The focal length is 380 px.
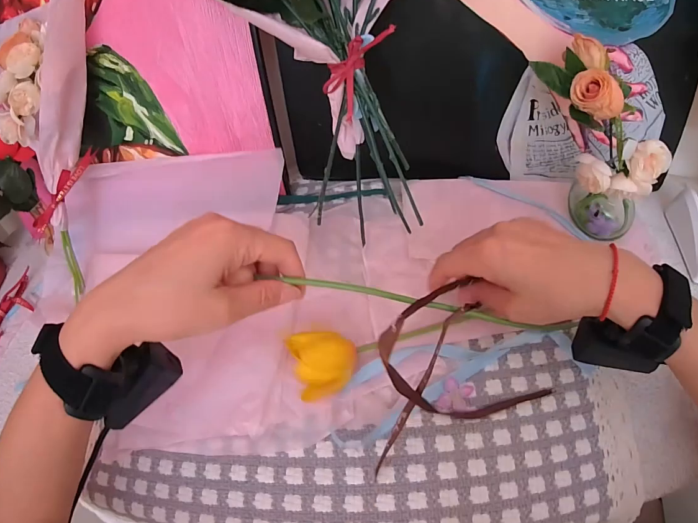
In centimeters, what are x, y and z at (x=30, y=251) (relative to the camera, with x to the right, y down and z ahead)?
(-49.2, -2.6, 43.7)

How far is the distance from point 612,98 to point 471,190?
0.178 m

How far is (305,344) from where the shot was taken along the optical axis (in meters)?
0.258

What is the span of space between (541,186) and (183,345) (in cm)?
39.5

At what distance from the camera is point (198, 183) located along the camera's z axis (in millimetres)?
356

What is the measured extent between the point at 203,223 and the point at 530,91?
1.042 ft

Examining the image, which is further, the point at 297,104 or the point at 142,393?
the point at 297,104

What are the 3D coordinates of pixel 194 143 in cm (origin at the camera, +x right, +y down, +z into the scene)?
(-16.0, -12.4, 36.0)

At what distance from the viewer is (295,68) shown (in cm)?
33.8

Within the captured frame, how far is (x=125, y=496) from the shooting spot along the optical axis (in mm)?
219

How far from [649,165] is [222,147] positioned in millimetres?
397

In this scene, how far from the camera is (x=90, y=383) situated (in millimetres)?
161

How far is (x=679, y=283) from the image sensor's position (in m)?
0.169

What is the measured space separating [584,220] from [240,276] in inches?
12.96

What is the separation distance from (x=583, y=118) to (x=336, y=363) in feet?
0.901

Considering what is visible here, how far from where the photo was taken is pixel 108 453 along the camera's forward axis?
0.790 feet

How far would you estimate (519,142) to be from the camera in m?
0.361

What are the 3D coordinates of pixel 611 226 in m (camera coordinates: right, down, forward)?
(0.264, -0.040, 0.320)

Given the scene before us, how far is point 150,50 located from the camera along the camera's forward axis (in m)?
0.287
